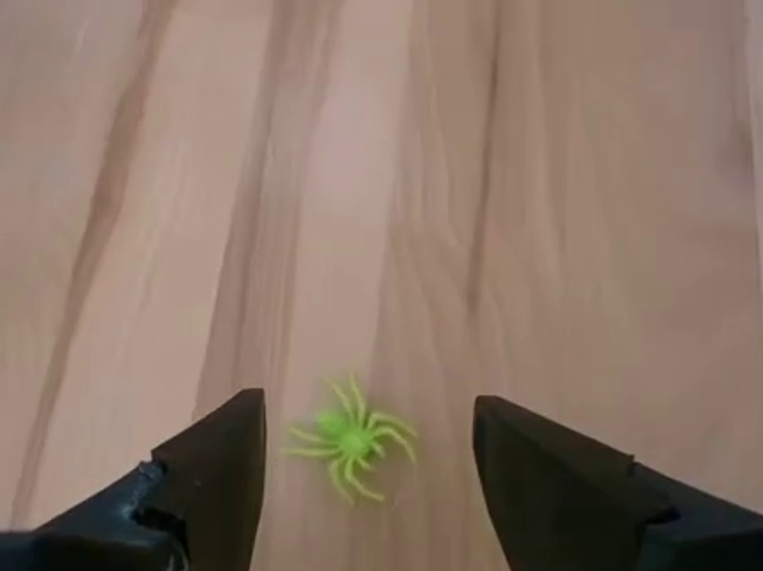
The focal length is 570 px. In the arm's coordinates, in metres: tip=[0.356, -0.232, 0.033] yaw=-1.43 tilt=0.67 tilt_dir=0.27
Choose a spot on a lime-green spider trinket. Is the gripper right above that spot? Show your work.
Lime-green spider trinket: pixel (350, 438)
Going straight down, the gripper lands at: (364, 438)
Error right in the picture ~ -0.003 m
Error up in the picture ~ 0.000 m
Picture right, in the arm's axes = (cos(yaw), sin(yaw)) = (cos(-1.43), sin(-1.43)) = (0.140, -0.990)
Picture up, in the arm's axes = (-sin(yaw), cos(yaw)) = (0.990, 0.140)
Move = error right * picture right + error up * picture up = -0.003 * (0.140, -0.990) + 0.000 * (0.990, 0.140) = (0.000, 0.003) m
Goal = tip + move = (0.356, -0.232) + (0.000, 0.003) = (0.356, -0.229) m
Length of the move = sqrt(0.000**2 + 0.003**2) = 0.003 m
Lined up (within 0.02 m)? 0.003 < 0.02, so yes
